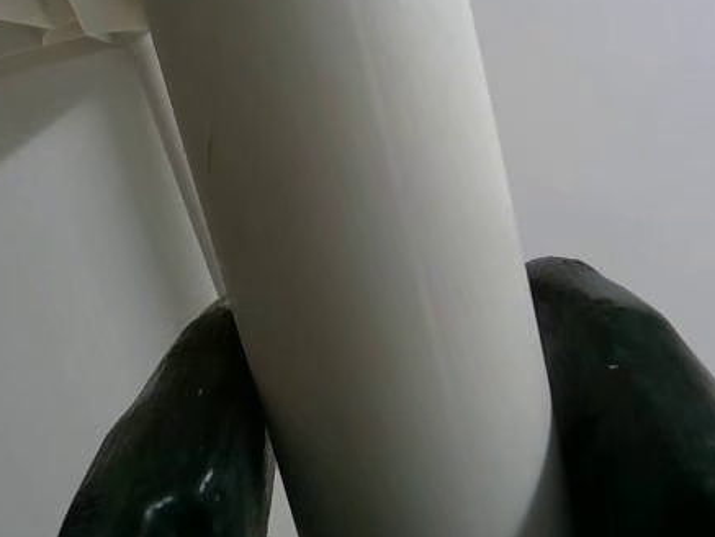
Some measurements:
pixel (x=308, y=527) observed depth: 2.9 inches
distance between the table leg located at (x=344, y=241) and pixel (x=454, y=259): 0.4 inches
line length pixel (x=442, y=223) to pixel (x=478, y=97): 0.6 inches
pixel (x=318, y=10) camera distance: 2.2 inches
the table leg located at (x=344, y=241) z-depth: 2.4 inches
